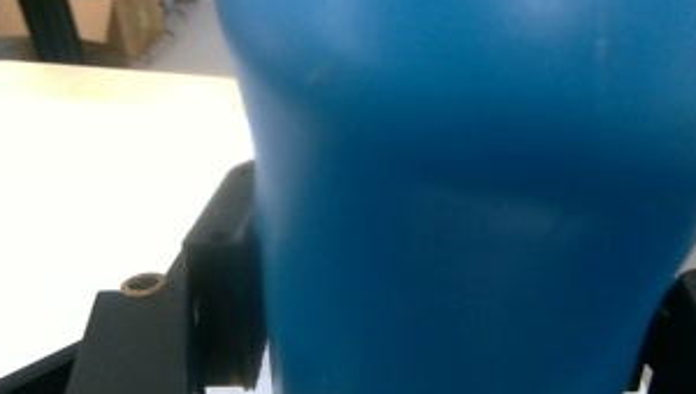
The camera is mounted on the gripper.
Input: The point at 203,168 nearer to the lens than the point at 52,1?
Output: Yes
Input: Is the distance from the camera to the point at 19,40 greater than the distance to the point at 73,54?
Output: Yes
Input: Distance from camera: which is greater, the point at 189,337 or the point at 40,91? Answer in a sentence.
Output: The point at 40,91 is the more distant one.
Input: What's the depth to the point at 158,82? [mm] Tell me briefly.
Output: Roughly 512 millimetres from the viewpoint.
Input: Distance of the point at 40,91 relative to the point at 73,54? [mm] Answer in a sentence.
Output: They're about 974 millimetres apart.
